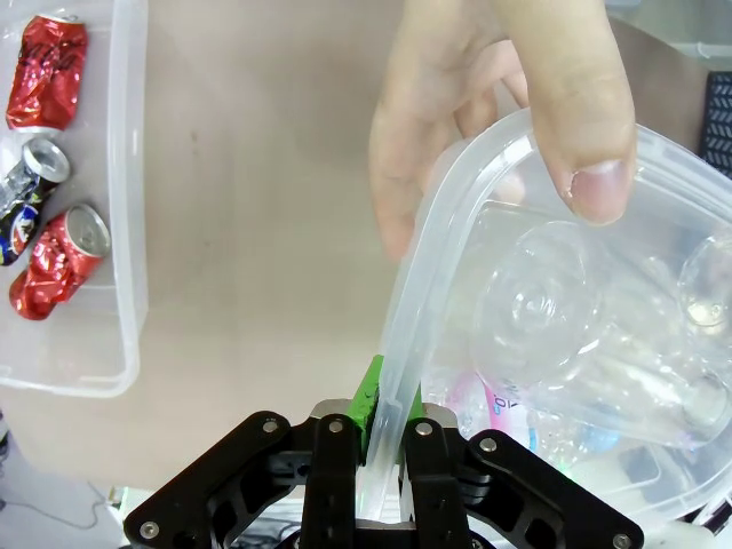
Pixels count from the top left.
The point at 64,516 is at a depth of 165 cm.
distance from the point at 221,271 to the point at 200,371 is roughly 11 cm
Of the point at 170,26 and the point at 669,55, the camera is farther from the point at 669,55.
